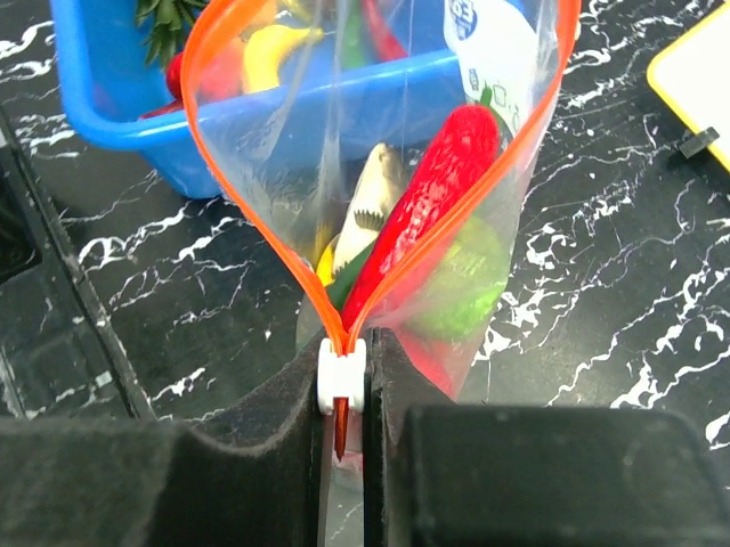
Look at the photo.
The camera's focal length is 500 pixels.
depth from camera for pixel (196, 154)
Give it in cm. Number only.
35.1
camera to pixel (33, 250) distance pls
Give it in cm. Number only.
39.9
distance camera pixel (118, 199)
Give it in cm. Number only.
42.3
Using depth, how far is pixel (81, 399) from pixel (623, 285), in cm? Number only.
42.7
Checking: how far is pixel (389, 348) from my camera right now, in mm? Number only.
125
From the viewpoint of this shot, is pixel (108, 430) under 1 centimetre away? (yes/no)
No
